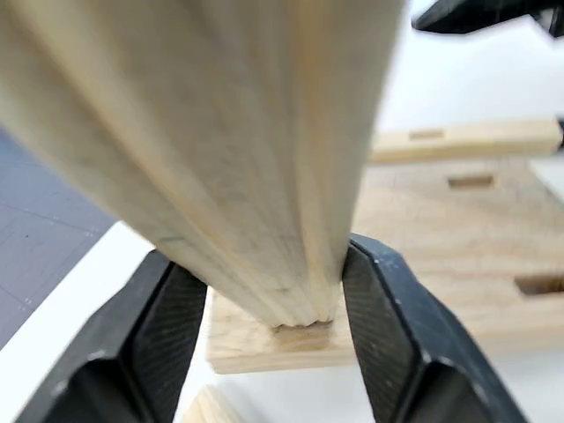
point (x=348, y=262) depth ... 8cm.
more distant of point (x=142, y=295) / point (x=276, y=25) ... Point (x=142, y=295).
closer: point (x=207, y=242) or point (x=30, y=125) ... Point (x=30, y=125).
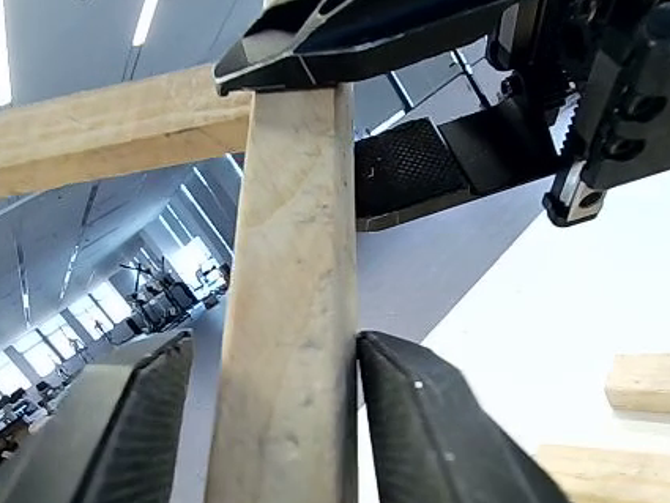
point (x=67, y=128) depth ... 15cm.
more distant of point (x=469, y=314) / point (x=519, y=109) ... Point (x=469, y=314).
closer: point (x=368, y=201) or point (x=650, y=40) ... Point (x=650, y=40).
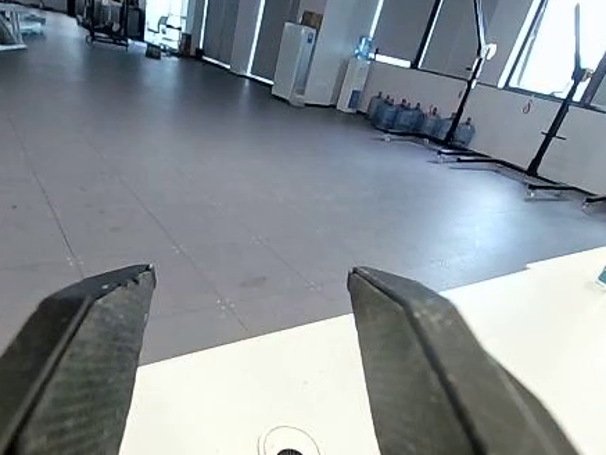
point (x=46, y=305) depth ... 7cm.
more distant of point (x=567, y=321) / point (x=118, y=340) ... Point (x=567, y=321).
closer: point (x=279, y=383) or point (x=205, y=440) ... Point (x=205, y=440).
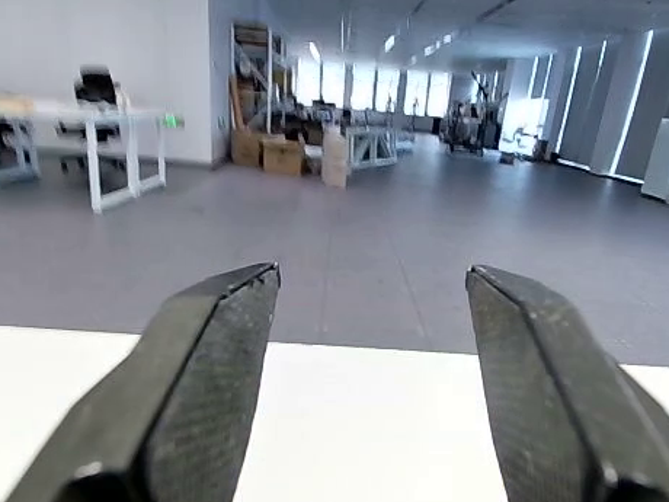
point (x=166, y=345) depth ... 7cm.
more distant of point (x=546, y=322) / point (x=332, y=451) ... Point (x=332, y=451).
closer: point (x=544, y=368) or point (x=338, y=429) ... Point (x=544, y=368).
